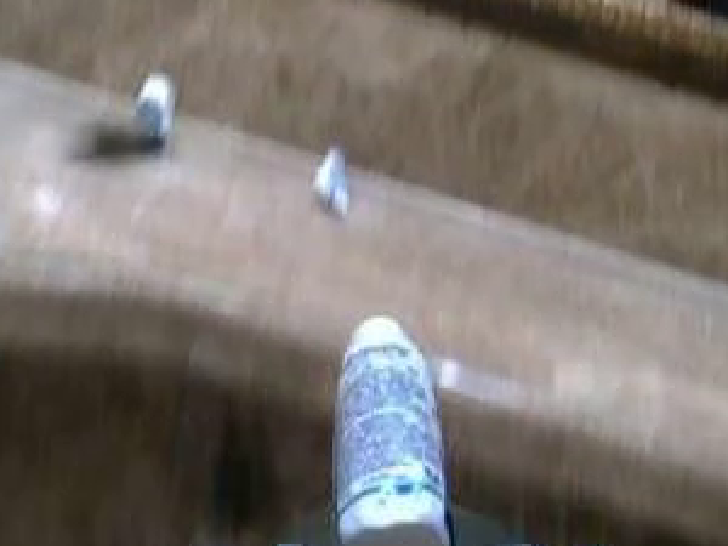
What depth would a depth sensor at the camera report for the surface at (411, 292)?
49.0 centimetres.
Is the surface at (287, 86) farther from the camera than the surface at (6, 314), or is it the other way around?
The surface at (287, 86).
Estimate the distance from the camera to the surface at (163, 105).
67.0 centimetres.
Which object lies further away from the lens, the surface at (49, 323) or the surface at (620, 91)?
The surface at (620, 91).
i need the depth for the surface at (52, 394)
38.2 centimetres.
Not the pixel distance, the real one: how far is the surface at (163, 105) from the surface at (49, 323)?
32.5 centimetres.
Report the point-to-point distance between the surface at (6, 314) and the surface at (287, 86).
43.9 centimetres.
